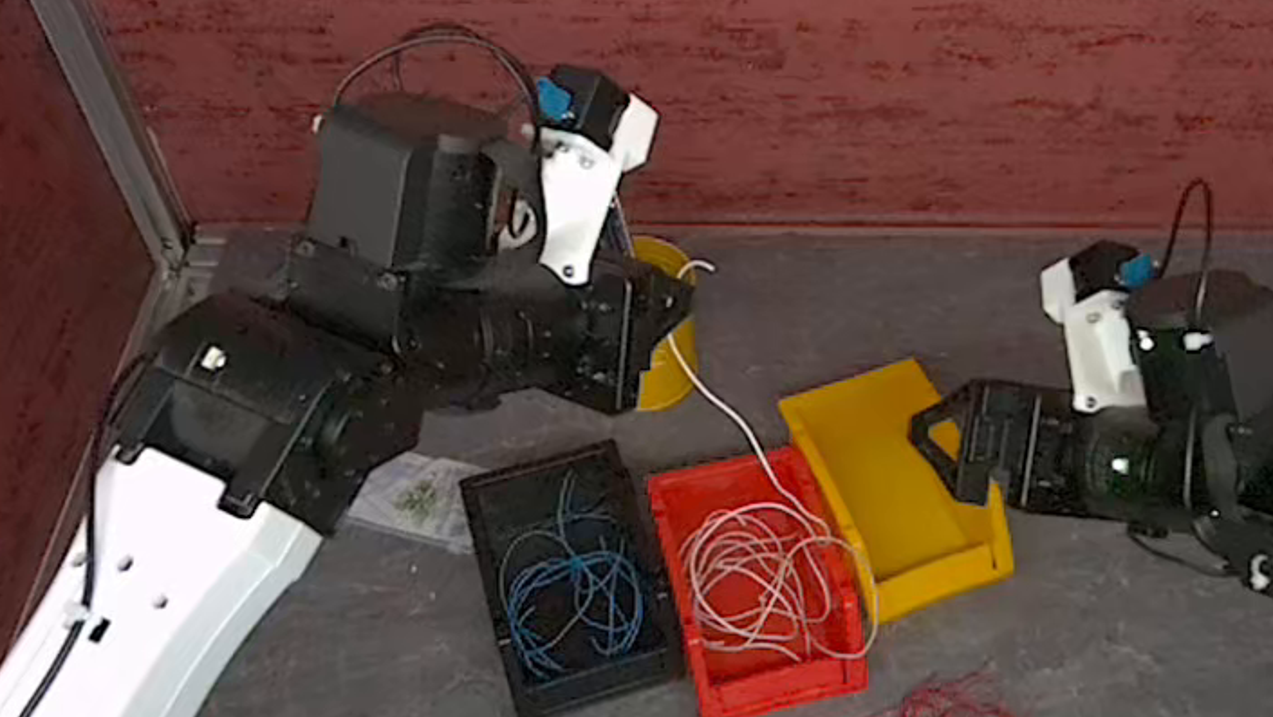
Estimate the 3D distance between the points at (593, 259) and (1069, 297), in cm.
27.7
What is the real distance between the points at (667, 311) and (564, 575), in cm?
38.1
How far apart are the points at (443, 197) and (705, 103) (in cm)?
69.0
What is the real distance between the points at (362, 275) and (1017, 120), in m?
0.814
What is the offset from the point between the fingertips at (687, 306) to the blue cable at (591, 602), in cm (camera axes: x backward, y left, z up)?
-27.5, 8.0, -20.5
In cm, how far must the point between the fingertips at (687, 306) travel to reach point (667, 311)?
1.4
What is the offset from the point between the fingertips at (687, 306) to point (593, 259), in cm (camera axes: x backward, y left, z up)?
9.8, 3.8, 1.7
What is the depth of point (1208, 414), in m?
0.587
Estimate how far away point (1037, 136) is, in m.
1.189
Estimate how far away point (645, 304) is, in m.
0.573
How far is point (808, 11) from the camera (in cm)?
107.6
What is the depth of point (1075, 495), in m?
0.678
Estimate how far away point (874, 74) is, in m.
1.129
